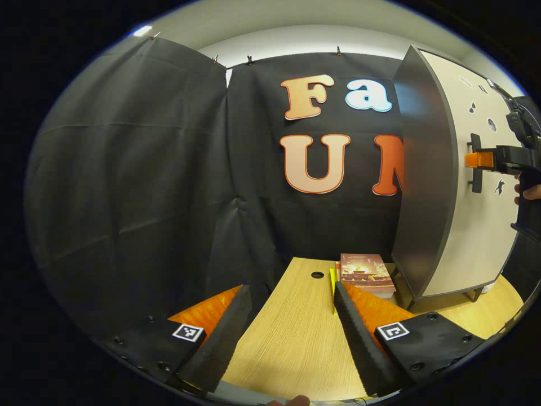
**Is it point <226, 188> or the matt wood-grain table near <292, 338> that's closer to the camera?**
The matt wood-grain table near <292, 338>.

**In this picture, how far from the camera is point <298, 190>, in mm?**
905 millimeters.

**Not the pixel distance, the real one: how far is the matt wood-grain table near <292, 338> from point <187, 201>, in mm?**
696 millimeters.

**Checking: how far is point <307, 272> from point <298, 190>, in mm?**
460 millimeters.

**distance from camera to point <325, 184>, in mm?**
843 millimeters.

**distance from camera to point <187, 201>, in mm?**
716 millimeters.

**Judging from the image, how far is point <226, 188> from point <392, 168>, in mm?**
832 millimeters.

